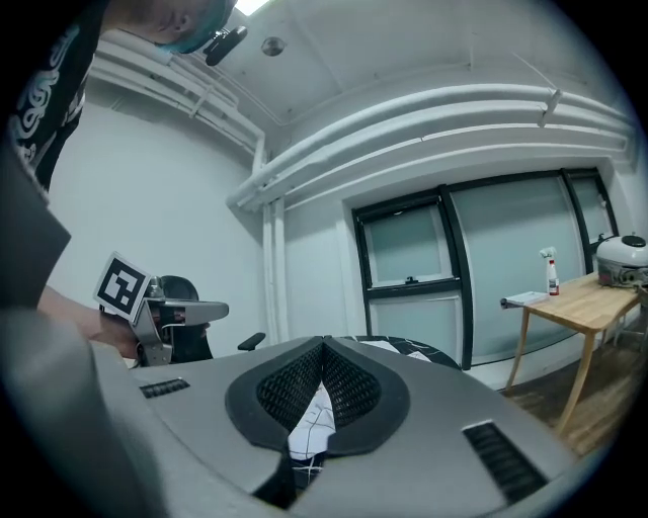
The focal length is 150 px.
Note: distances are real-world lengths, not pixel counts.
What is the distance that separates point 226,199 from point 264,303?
48.44 inches

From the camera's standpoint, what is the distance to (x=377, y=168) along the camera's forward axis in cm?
119.2

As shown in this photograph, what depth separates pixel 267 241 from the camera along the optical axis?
1485 millimetres

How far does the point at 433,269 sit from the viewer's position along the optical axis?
1.194 metres

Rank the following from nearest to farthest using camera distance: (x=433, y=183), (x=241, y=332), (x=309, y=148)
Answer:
(x=309, y=148)
(x=433, y=183)
(x=241, y=332)

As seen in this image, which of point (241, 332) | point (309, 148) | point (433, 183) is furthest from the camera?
point (241, 332)

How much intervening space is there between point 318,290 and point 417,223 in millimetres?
1126

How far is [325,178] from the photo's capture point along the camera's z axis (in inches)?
52.29

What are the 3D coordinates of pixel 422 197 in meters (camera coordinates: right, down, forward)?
(0.909, -0.560, 1.208)

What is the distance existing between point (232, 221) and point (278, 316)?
1111mm

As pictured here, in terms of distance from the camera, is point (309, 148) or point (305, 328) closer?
point (309, 148)

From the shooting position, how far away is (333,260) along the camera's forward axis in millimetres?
1330

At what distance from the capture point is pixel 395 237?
54.52 inches

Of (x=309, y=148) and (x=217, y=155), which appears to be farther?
(x=217, y=155)

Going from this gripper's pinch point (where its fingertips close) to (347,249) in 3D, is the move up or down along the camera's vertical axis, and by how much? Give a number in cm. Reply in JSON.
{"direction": "up", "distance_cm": 13.0}

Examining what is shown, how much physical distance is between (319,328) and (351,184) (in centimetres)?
135.3

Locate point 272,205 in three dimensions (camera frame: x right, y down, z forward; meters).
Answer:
(-0.536, -0.556, 1.517)

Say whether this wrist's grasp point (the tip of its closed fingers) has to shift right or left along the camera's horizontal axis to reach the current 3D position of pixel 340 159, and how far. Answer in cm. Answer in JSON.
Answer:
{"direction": "right", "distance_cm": 13.6}

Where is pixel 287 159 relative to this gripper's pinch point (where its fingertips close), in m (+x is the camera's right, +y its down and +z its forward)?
(-0.266, -0.794, 0.898)

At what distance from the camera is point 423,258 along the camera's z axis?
4.083ft

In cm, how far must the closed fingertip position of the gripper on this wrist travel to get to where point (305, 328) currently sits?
147.1

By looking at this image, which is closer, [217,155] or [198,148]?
[198,148]

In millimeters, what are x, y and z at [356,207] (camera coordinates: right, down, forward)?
(341, -524, 1513)

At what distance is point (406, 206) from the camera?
1.272 m

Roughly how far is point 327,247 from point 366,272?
448mm

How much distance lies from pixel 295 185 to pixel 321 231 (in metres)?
0.483

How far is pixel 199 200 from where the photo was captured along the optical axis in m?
1.188
